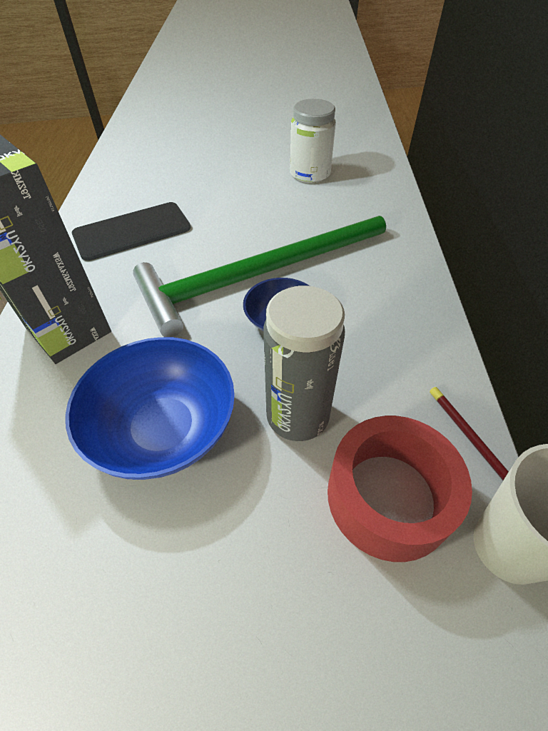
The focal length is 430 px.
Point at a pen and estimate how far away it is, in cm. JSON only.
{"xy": [469, 433], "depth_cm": 40.1}
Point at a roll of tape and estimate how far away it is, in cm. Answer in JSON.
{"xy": [422, 457], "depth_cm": 37.0}
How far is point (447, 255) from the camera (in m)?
1.384
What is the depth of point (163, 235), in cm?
59.7
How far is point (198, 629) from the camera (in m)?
0.312
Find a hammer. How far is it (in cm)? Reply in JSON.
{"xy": [240, 271], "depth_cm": 52.7}
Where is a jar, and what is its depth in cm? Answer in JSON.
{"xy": [312, 140], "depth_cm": 63.3}
